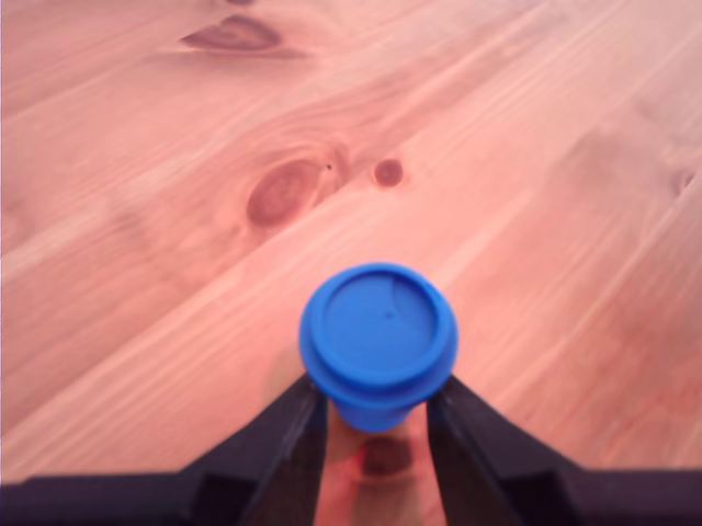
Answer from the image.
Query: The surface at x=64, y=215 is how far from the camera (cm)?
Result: approximately 15.9 cm
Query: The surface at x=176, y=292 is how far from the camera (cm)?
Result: approximately 15.4 cm
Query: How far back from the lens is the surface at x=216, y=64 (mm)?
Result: approximately 200 mm
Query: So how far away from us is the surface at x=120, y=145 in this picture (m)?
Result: approximately 0.175 m
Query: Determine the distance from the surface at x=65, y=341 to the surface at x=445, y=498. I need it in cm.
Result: approximately 11.2 cm
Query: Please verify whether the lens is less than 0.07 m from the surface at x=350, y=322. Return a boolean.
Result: false
